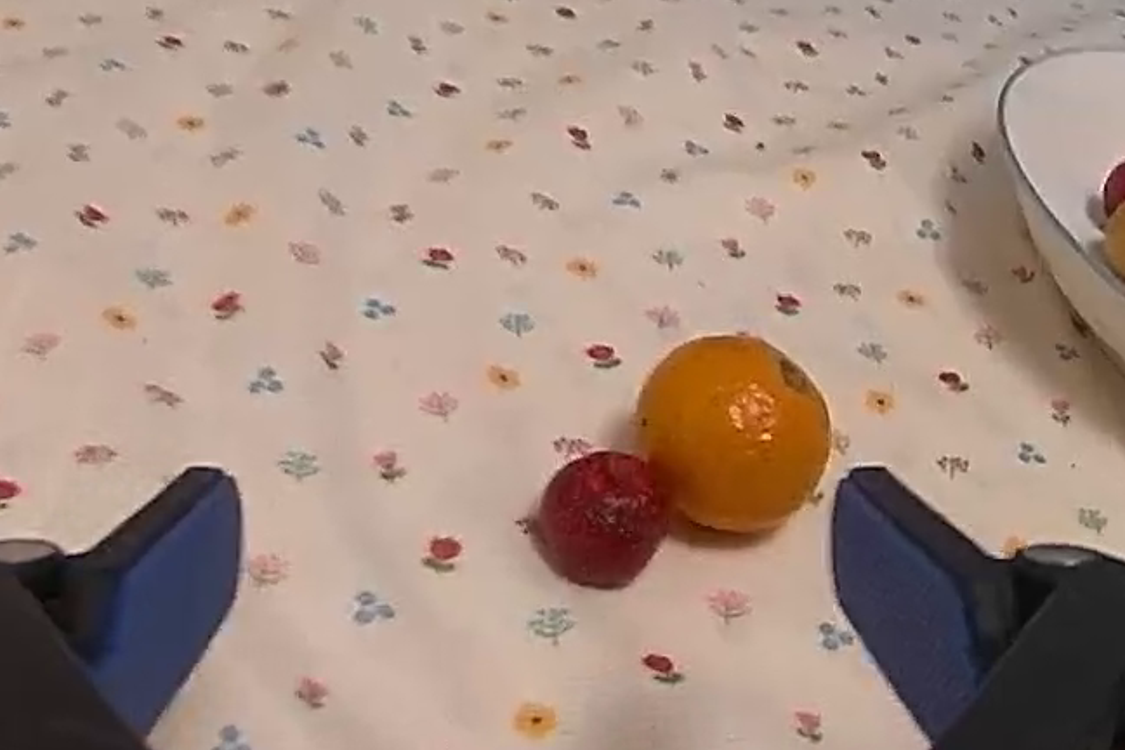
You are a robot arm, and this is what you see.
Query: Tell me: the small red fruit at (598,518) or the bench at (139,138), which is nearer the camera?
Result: Going with the small red fruit.
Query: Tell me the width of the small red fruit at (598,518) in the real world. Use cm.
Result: Around 2.4 centimeters across.
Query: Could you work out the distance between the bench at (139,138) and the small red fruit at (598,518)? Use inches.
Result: Roughly 6.6 inches.
